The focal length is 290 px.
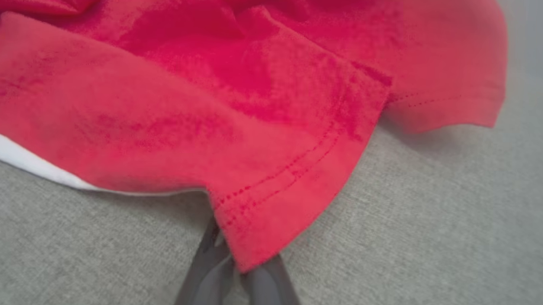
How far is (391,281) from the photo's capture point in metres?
0.101

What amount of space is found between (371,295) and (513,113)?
0.514 ft

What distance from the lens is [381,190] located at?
0.126 meters

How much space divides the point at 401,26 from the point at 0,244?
19.2 centimetres

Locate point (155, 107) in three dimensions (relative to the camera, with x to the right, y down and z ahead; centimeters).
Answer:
(-4.2, -1.6, 10.2)

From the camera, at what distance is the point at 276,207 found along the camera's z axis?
0.087 meters

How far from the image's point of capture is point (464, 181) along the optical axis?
13.8 centimetres

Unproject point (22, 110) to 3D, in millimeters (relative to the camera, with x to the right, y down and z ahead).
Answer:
(-100, -17, 106)

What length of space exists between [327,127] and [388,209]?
0.135 feet

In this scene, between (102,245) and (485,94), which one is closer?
(102,245)

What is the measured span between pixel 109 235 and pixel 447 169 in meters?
0.145

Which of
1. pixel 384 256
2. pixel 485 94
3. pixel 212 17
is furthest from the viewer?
pixel 212 17

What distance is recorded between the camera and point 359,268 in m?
0.102

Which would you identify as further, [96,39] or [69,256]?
[96,39]

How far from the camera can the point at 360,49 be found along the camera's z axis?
0.157 metres

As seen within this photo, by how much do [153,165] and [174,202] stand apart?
0.018m

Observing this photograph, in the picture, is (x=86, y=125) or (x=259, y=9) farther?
(x=259, y=9)

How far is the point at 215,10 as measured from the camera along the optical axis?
15.2 cm

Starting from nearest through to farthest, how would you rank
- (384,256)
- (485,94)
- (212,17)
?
1. (384,256)
2. (485,94)
3. (212,17)

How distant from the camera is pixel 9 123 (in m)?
0.105

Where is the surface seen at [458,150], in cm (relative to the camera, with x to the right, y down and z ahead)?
(8.9, -0.1, 15.2)

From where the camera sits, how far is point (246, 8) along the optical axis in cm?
16.3

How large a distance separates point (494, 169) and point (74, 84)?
188 mm
